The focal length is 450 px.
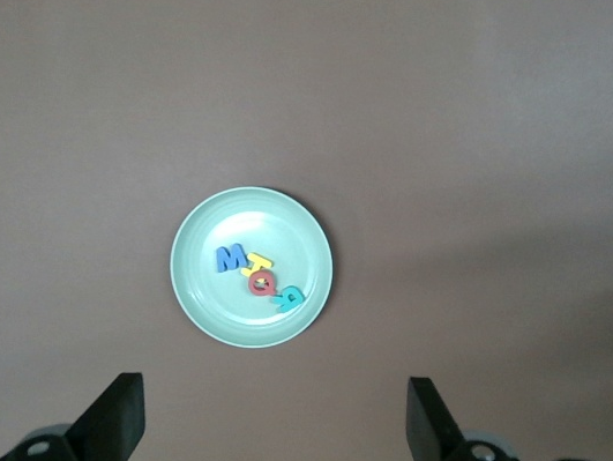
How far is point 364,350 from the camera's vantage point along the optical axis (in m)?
0.57

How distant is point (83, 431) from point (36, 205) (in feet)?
1.84

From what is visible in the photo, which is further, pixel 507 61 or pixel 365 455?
pixel 365 455

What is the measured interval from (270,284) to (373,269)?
130 millimetres

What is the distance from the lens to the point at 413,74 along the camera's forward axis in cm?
53.8

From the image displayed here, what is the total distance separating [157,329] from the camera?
1.930ft

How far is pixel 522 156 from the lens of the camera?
1.769 ft

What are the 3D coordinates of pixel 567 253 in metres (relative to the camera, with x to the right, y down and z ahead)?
(0.320, 0.028, 0.547)

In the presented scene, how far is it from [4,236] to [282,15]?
462mm

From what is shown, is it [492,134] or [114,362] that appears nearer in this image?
[492,134]

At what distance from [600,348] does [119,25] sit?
724 millimetres

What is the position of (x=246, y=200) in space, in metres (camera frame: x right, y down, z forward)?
(-0.074, -0.037, 0.552)

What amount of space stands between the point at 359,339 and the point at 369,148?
0.24m

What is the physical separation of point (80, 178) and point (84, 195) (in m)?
0.02

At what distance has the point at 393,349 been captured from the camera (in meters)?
0.57

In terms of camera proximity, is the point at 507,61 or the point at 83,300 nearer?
the point at 507,61

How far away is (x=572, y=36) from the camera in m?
0.52

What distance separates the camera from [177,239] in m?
0.55

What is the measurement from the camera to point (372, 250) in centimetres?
56.1

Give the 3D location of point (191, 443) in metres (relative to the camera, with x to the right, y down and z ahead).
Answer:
(-0.156, 0.288, 0.601)

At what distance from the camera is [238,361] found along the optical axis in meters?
0.59
